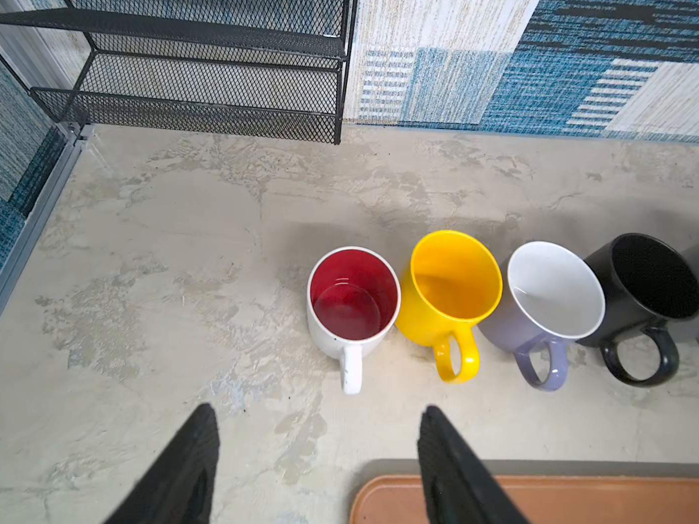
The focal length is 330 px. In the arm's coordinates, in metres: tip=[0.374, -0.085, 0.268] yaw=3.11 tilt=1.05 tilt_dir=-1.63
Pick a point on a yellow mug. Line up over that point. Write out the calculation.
Yellow mug: at (449, 249)
Where the gripper would land: (311, 456)
Offset right in the image: about 0.131 m
Offset up in the image: about 0.159 m
Image right, in the arm's axes = (cos(yaw), sin(yaw)) = (cos(3.11), sin(3.11)) = (-1.000, 0.032)
Image up, in the arm's axes = (-sin(yaw), cos(yaw)) = (-0.032, -1.000)
Move = offset right * image right + offset up * image up = 0.131 * (-1.000, 0.032) + 0.159 * (-0.032, -1.000) = (-0.136, -0.155) m
Goal = tip + move = (0.374, -0.085) + (-0.136, -0.155) = (0.238, -0.240) m
Length of the move = sqrt((-0.136)^2 + (-0.155)^2) = 0.206 m
Lined up before moving (within 0.02 m)? 0.206 >= 0.02, so no
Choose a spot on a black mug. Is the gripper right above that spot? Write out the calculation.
Black mug: at (648, 278)
Where the gripper would land: (311, 456)
Offset right in the image: about 0.338 m
Offset up in the image: about 0.139 m
Image right, in the arm's axes = (cos(yaw), sin(yaw)) = (cos(3.11), sin(3.11)) = (-1.000, 0.032)
Image up, in the arm's axes = (-sin(yaw), cos(yaw)) = (-0.032, -1.000)
Move = offset right * image right + offset up * image up = 0.338 * (-1.000, 0.032) + 0.139 * (-0.032, -1.000) = (-0.342, -0.128) m
Goal = tip + move = (0.374, -0.085) + (-0.342, -0.128) = (0.032, -0.213) m
Length of the move = sqrt((-0.342)^2 + (-0.128)^2) = 0.365 m
Lined up (within 0.02 m)? 0.365 >= 0.02, so no
